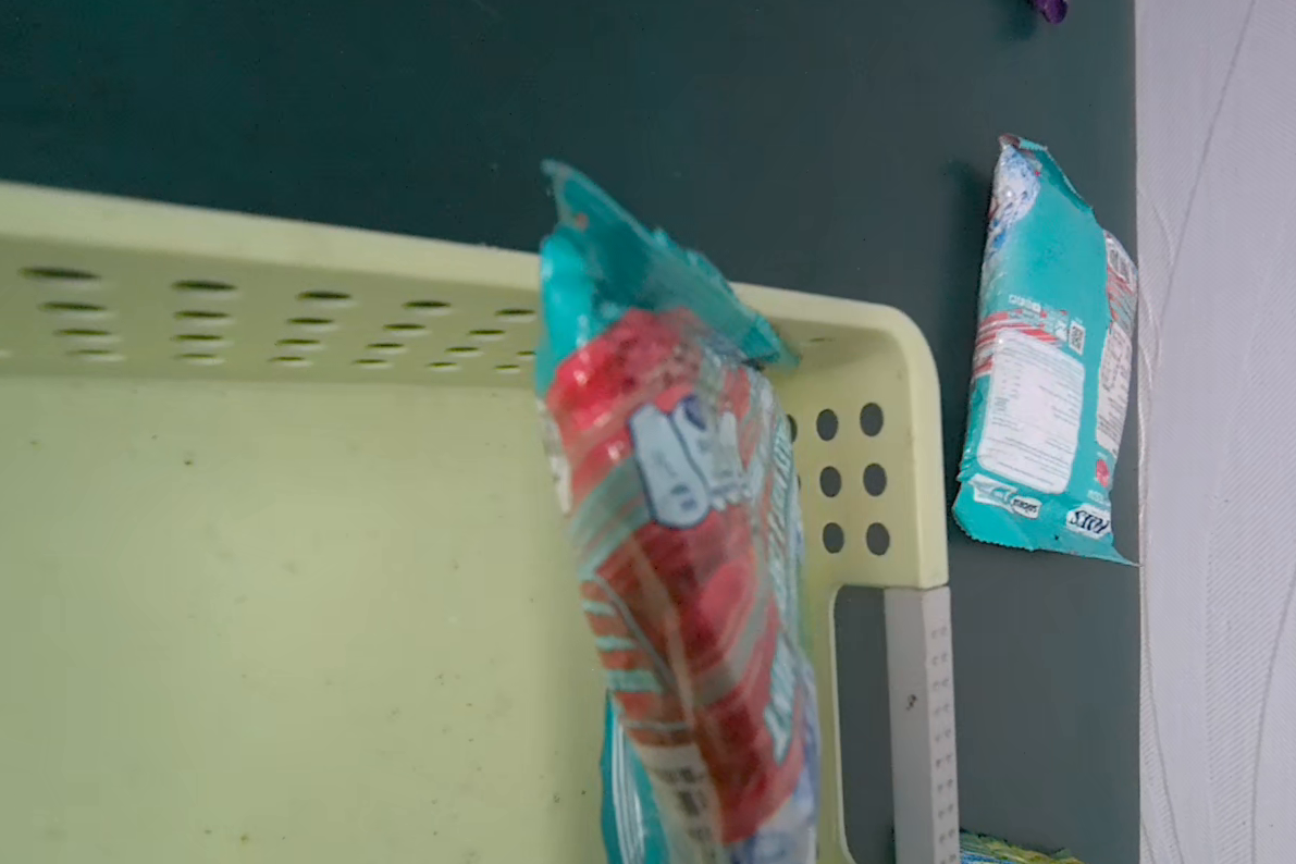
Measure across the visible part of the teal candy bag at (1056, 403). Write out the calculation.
Actual size ≈ 16.1 cm
Edges: (1039, 549), (1080, 199)
Apparent size = sqrt((1080 - 1039)^2 + (549 - 199)^2) = 352 px
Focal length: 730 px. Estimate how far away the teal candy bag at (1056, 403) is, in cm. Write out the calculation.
Depth = focal length * actual size / apparent size = 730 * 16.1 / 352 = 33.4 cm
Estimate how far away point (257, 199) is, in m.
0.172
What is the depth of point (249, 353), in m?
0.148
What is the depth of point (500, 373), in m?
0.183
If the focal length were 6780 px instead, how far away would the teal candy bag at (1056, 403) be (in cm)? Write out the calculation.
Depth = focal length * actual size / apparent size = 6780 * 16.1 / 352 = 310.1 cm
